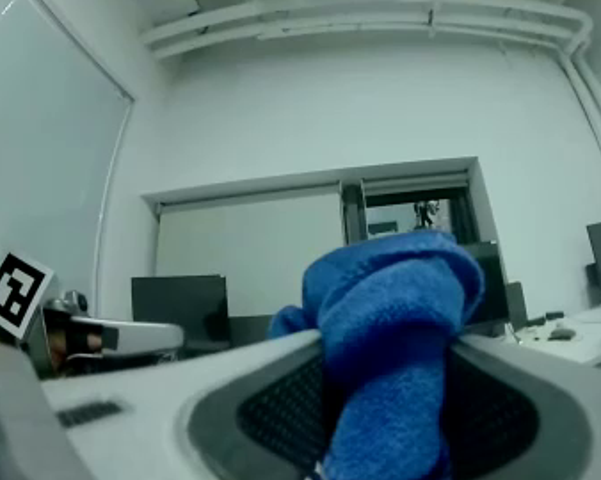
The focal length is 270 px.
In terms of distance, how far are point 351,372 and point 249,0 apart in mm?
2191

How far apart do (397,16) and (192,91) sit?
5.163ft

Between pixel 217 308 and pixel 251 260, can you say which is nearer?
pixel 217 308

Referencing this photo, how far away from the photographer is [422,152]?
1.370 m

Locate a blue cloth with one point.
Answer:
(383, 347)

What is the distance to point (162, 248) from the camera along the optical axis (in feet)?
6.028

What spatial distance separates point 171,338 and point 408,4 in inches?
87.20

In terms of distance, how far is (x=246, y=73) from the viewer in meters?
1.825

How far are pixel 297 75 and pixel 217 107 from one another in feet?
1.967

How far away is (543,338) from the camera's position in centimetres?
78.7

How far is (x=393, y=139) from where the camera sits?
1430 millimetres

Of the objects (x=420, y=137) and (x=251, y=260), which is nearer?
(x=420, y=137)

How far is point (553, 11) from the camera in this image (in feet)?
2.889

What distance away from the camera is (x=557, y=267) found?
3.427 feet

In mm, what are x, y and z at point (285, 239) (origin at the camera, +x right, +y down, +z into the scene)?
(-89, -5, 1636)

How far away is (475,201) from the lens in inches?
55.30

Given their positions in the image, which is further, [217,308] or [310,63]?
[310,63]

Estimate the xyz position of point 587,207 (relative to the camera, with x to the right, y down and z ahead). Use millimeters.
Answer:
(1739, -147, 1028)
